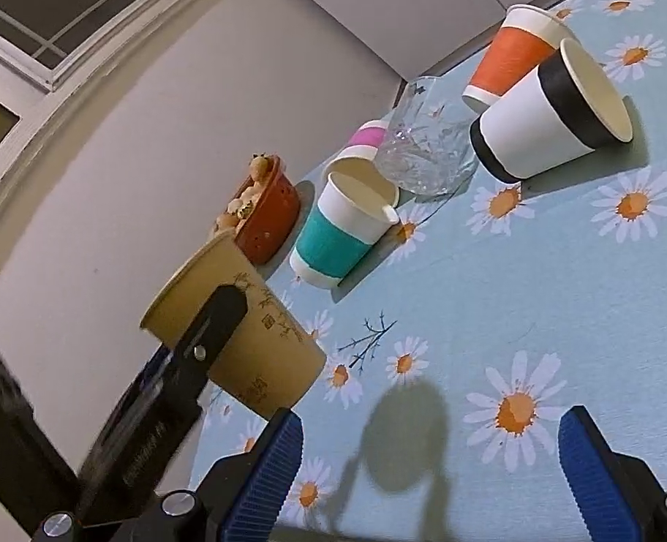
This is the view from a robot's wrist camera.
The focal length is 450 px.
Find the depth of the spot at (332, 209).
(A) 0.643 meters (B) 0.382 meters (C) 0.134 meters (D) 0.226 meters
B
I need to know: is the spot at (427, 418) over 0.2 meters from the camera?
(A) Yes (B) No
A
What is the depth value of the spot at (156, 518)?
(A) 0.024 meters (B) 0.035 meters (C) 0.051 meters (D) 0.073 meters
D
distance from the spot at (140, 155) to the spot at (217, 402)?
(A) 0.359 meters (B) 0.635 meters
B
